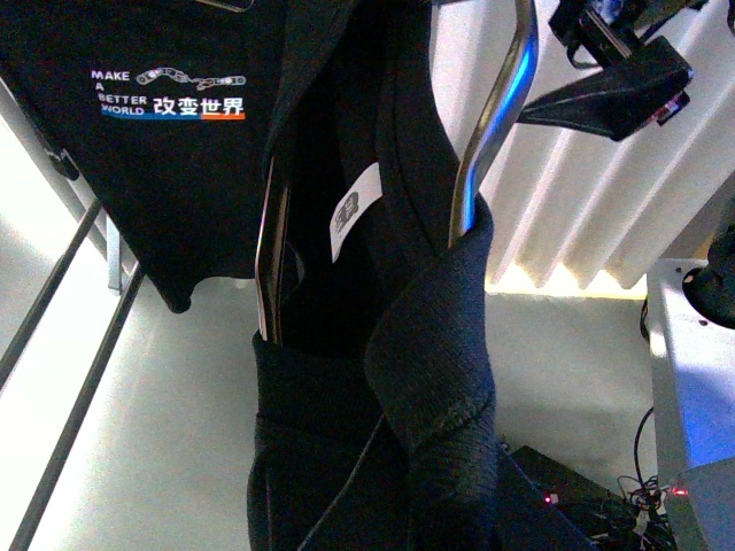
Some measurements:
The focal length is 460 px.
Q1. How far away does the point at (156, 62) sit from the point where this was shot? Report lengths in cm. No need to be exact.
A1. Maybe 72 cm.

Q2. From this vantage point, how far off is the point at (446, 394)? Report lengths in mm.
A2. 66 mm from the camera.

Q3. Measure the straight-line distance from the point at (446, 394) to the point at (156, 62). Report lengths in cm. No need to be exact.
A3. Looks like 83 cm.

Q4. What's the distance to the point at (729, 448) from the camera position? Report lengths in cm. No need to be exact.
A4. Its depth is about 39 cm.

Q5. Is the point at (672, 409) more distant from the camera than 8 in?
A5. Yes.

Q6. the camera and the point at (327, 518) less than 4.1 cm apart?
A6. No.

